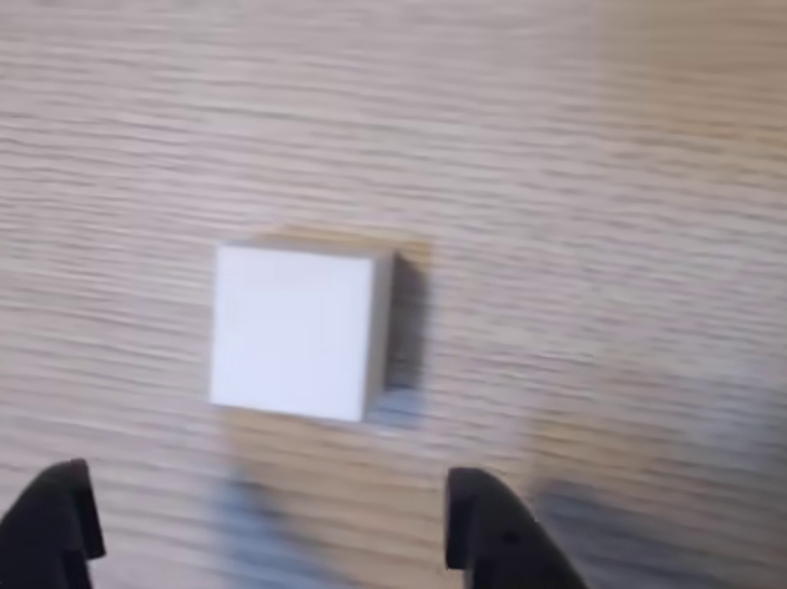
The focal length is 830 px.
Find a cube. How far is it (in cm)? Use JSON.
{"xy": [301, 308], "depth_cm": 13.3}
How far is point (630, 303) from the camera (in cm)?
13.8
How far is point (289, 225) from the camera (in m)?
0.147
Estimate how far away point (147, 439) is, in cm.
15.9
